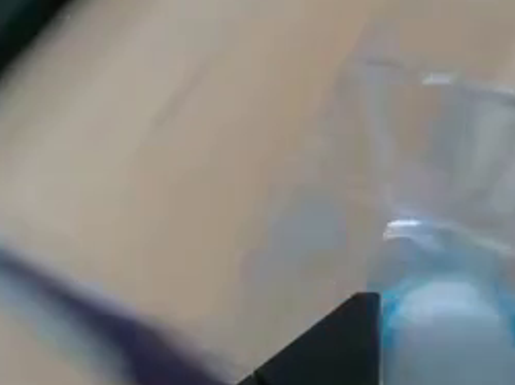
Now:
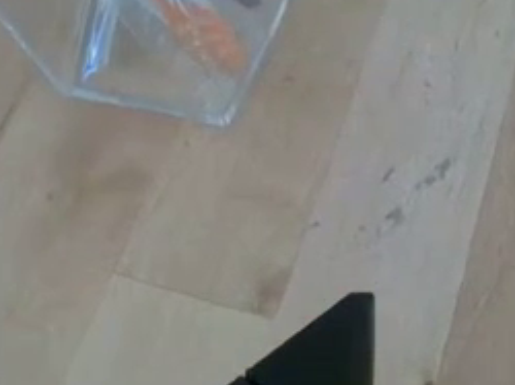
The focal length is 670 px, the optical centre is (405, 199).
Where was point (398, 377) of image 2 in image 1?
out of view
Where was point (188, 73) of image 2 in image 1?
out of view
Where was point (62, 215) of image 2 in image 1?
out of view
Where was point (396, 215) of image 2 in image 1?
out of view
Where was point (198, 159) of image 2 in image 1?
out of view
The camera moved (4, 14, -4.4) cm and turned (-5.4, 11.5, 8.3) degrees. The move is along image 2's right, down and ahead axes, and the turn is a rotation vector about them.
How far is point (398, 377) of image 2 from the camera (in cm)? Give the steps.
Same point in image 1: out of view, so can't triangulate
Depth by eye ≈ 17.8 cm
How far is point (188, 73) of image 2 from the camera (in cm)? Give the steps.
Same point in image 1: out of view, so can't triangulate
Depth by eye ≈ 20.4 cm
